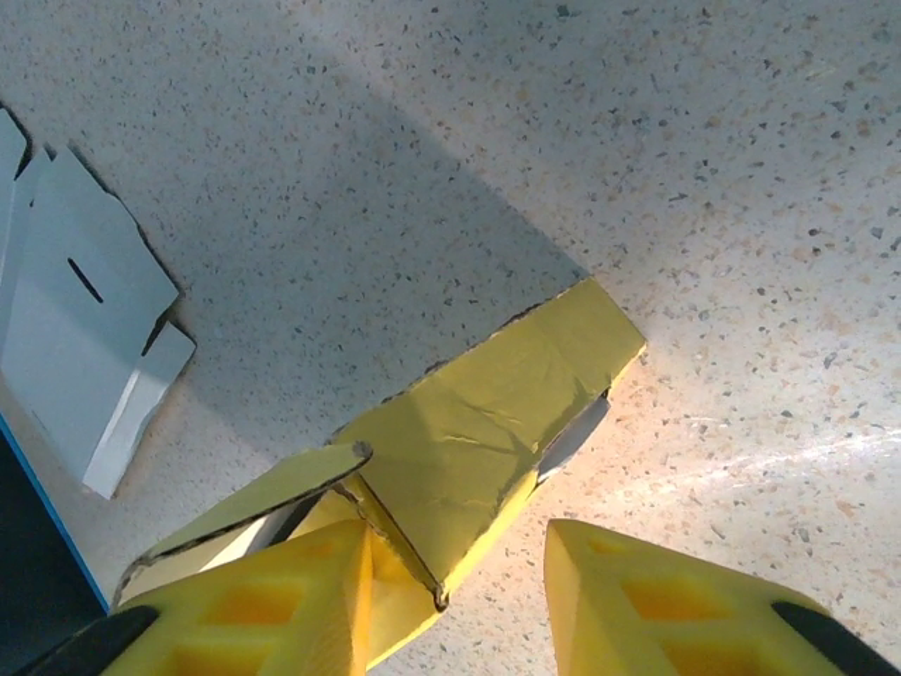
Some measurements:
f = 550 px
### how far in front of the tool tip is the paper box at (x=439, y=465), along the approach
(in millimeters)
Estimated 16 millimeters.

